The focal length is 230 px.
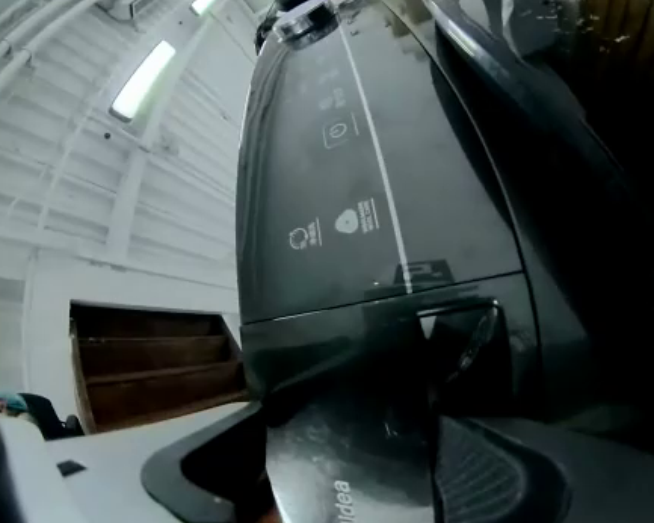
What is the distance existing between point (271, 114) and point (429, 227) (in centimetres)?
11.5

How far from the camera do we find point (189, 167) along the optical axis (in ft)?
7.348

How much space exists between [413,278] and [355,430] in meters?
0.062

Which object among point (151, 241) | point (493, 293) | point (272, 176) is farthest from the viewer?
point (151, 241)

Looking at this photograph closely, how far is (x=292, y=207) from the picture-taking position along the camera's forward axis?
10.7cm

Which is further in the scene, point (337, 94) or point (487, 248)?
point (337, 94)

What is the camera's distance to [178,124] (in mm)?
2019

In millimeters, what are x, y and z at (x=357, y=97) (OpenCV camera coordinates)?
(15, -91, 115)

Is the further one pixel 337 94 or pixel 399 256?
pixel 337 94

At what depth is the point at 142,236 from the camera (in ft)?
5.398

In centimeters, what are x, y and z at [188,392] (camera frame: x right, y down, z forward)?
(-94.8, 83.3, 125.9)

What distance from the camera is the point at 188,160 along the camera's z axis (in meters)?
2.225

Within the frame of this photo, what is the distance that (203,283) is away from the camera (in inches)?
71.29

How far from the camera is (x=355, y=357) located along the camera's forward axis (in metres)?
0.079

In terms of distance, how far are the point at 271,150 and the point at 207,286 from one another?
6.589 feet

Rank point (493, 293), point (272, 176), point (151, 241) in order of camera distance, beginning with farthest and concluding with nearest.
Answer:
point (151, 241)
point (272, 176)
point (493, 293)

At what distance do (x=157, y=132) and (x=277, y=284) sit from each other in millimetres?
2546

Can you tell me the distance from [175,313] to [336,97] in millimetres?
2053

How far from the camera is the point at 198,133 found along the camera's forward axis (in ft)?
7.965

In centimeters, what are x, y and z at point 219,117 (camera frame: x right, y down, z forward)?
(-145.3, -197.9, 280.7)

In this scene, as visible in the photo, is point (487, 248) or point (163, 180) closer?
point (487, 248)

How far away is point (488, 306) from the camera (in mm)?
63

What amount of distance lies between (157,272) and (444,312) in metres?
1.879
